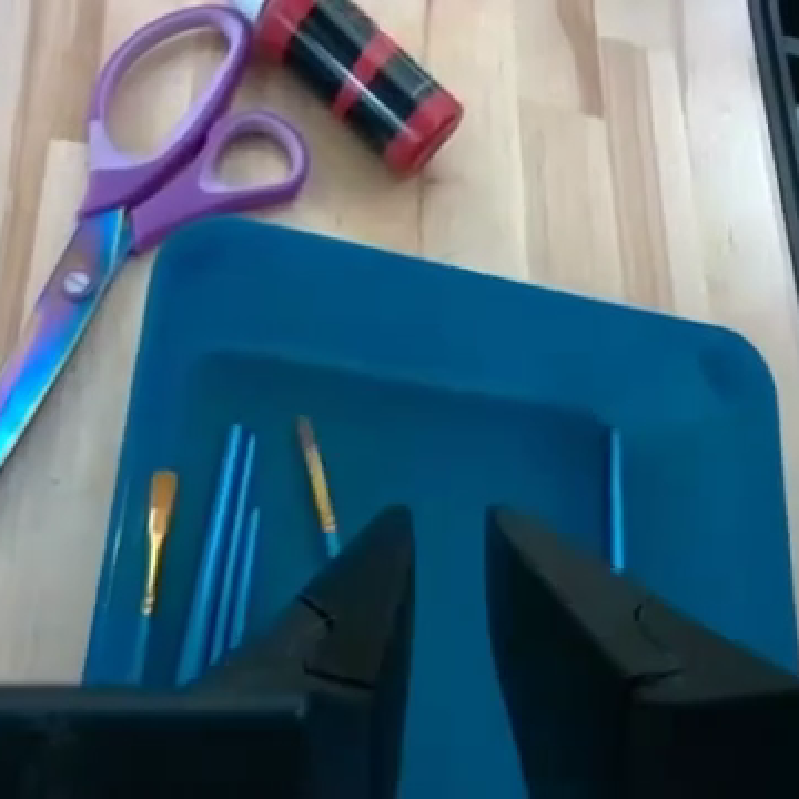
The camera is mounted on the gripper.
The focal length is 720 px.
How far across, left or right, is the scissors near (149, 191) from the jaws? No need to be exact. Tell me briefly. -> Probably 9 cm left.
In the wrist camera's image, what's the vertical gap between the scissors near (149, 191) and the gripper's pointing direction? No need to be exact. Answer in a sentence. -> I'd say 4 cm up.
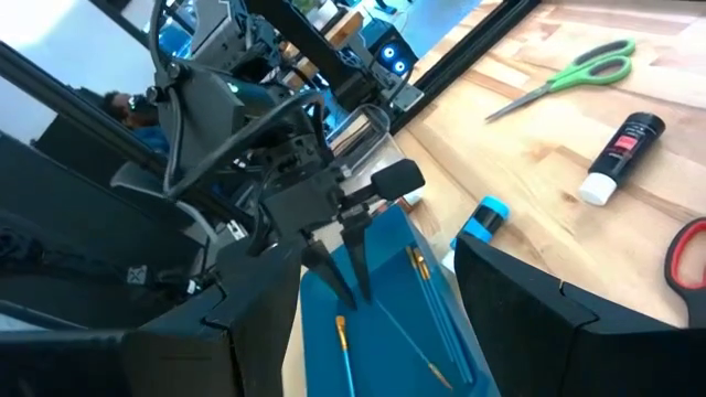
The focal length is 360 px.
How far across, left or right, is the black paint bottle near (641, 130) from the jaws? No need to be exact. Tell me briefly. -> Probably 27 cm right.
